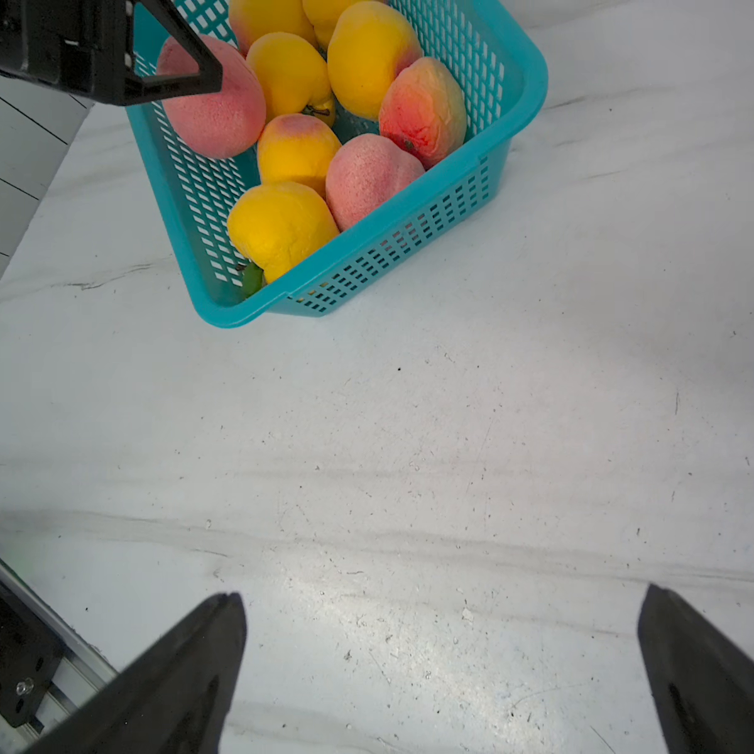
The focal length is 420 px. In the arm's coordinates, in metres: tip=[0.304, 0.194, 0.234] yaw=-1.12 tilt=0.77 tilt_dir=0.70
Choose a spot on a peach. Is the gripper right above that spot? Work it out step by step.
Peach: pixel (372, 168)
Spot straight below the gripper: (509, 541)
Offset right in the image ≈ -0.082 m
Offset up in the image ≈ 0.237 m
Image right, in the arm's axes = (cos(yaw), sin(yaw)) = (cos(-1.12), sin(-1.12)) = (0.436, -0.900)
Image up, in the arm's axes = (-sin(yaw), cos(yaw)) = (0.900, 0.436)
Move = offset right * image right + offset up * image up = -0.082 * (0.436, -0.900) + 0.237 * (0.900, 0.436) = (0.178, 0.177) m
New position = tip + move = (0.304, 0.194) + (0.178, 0.177) = (0.482, 0.371) m
Length of the move = sqrt(0.178^2 + 0.177^2) = 0.251 m
Lined up (within 0.02 m)? 0.251 >= 0.02, so no
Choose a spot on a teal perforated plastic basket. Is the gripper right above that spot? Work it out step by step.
Teal perforated plastic basket: pixel (468, 32)
Spot straight below the gripper: (509, 541)
Offset right in the image ≈ -0.009 m
Offset up in the image ≈ 0.316 m
Image right, in the arm's axes = (cos(yaw), sin(yaw)) = (cos(-1.12), sin(-1.12)) = (0.436, -0.900)
Image up, in the arm's axes = (-sin(yaw), cos(yaw)) = (0.900, 0.436)
Move = offset right * image right + offset up * image up = -0.009 * (0.436, -0.900) + 0.316 * (0.900, 0.436) = (0.280, 0.146) m
New position = tip + move = (0.304, 0.194) + (0.280, 0.146) = (0.584, 0.340) m
Length of the move = sqrt(0.280^2 + 0.146^2) = 0.316 m
Lined up (within 0.02 m)? 0.316 >= 0.02, so no
